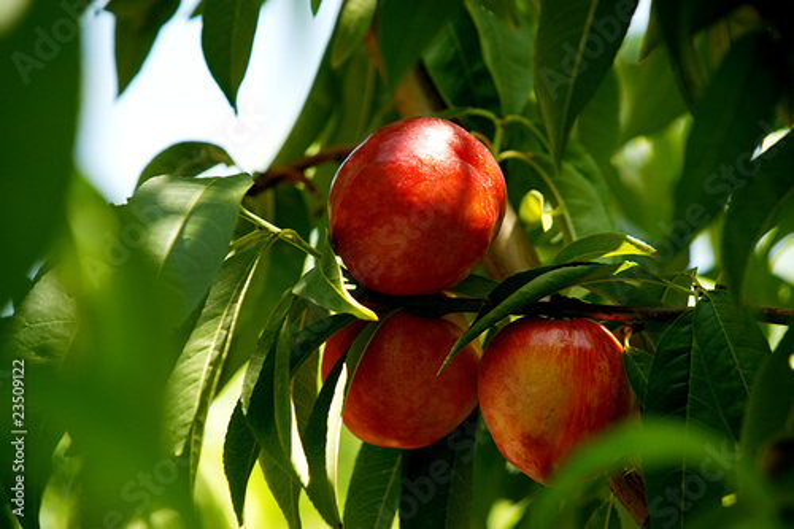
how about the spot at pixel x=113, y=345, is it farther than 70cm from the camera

no

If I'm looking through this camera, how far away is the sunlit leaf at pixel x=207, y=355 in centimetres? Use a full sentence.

The distance between the camera and the sunlit leaf at pixel x=207, y=355 comes out to 45.6cm.

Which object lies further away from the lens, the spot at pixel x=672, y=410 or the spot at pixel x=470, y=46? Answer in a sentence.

Seen from the camera, of the spot at pixel x=672, y=410 and the spot at pixel x=470, y=46 the further one is the spot at pixel x=470, y=46.

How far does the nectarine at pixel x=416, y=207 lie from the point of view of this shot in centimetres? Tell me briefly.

The nectarine at pixel x=416, y=207 sits 47.9cm from the camera.

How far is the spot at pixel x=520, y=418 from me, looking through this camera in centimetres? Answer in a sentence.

In this image, the depth of the spot at pixel x=520, y=418 is roughly 47.1cm.

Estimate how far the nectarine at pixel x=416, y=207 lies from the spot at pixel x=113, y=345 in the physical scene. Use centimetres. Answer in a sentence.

The direct distance between the spot at pixel x=113, y=345 and the nectarine at pixel x=416, y=207 works out to 20.2cm.

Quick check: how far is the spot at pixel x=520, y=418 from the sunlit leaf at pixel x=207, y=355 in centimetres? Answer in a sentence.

Measured point to point, the spot at pixel x=520, y=418 and the sunlit leaf at pixel x=207, y=355 are 12.1cm apart.

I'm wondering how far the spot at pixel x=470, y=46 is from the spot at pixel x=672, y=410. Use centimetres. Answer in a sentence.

distance from the spot at pixel x=672, y=410 to the spot at pixel x=470, y=46 is roughly 32.7cm

